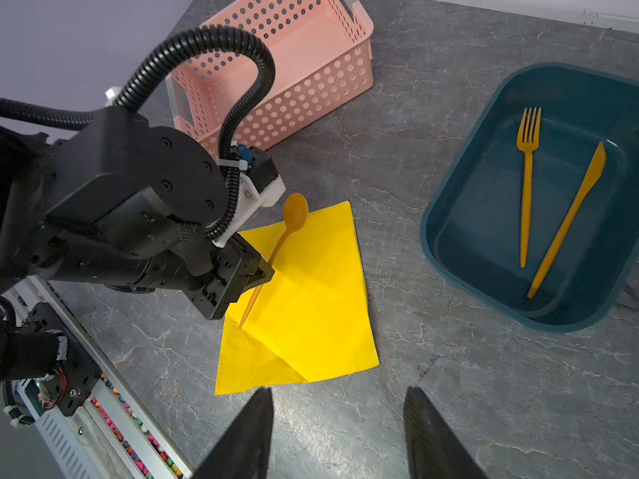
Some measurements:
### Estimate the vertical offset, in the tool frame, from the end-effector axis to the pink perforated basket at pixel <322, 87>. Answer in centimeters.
9.1 up

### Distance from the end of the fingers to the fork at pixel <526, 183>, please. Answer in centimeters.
33.4

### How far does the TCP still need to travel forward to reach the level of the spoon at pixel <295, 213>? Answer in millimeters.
300

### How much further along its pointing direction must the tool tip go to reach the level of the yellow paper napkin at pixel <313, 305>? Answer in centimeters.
22.3

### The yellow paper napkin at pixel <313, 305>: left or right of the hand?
left

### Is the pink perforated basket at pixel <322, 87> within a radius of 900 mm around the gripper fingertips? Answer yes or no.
yes

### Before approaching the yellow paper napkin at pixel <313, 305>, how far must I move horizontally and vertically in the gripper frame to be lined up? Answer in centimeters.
2.7 left and 13.9 down

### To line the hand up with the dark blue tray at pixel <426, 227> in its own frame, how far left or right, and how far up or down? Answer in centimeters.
9.4 right and 2.9 down

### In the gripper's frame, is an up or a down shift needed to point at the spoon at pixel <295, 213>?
down

